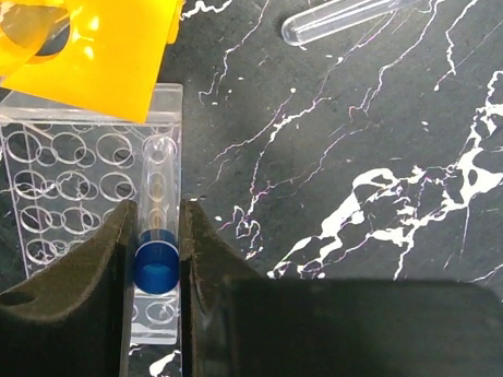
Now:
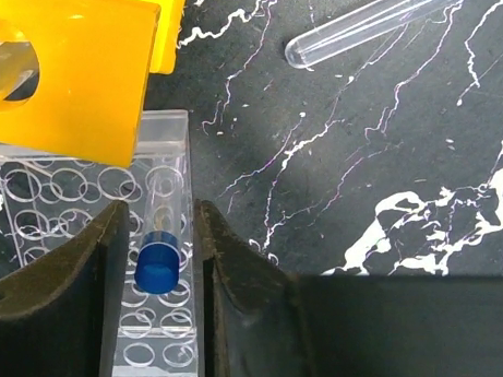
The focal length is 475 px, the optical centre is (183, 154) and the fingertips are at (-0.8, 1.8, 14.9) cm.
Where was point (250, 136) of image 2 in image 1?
[243, 107]
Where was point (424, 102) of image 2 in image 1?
[405, 86]
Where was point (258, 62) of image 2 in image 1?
[255, 38]
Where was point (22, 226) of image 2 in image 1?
[18, 184]
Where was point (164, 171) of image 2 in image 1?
[158, 139]
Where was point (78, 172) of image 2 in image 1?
[77, 136]
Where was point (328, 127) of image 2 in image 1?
[316, 103]
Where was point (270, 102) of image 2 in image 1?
[263, 76]
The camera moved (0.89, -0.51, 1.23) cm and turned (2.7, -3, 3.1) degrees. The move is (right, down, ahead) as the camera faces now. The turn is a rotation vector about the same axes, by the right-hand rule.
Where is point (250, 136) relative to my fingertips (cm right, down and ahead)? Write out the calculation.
Match in image 1: (243, 107)
Lens distortion: small
With the camera's turn undone = (243, 107) rotated by (-2.7, 3, -3.1) degrees = (266, 125)
Shift in x = 266 - 250 = 16 px
Pixels from centre = 266 - 183 = 83 px
Depth = (focal length * move right - pixels from centre * move ahead) / shift = (475 * 0.89 - 83 * 1.23) / 16 = (422.75 - 102.09) / 16 = 320.66 / 16 = 20.0 cm
Right of the camera = (x - centre x) * depth / focal length = (250 - 183) * 20.0 / 475 = 2.8 cm
Down from the camera = (y - centre y) * depth / focal length = (136 - 154) * 20.0 / 475 = -0.8 cm
From the fingertips = (right, down, depth) - fingertips = (2.8, -0.8, 20.0) - (-0.8, 1.8, 14.9) = (3.6, -2.6, 5.1) cm
Would the fingertips close on that exact spot? no
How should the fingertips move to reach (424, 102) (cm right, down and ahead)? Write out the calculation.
Match in image 1: (405, 86)
Lens distortion: small
With the camera's turn undone = (405, 86) rotated by (-2.7, 3, -3.1) degrees = (431, 94)
Shift in y = 94 - 102 = -8 px, too small to triangulate
Depth: about 19.9 cm
Right of the camera = (x - centre x) * depth / focal length = (424 - 183) * 19.9 / 475 = 10.1 cm
Down from the camera = (y - centre y) * depth / focal length = (102 - 154) * 19.9 / 475 = -2.2 cm
From the fingertips = (right, down, depth) - fingertips = (10.1, -2.2, 19.9) - (-0.8, 1.8, 14.9) = (10.9, -4.0, 5.0) cm
Would the fingertips close on that exact spot? no
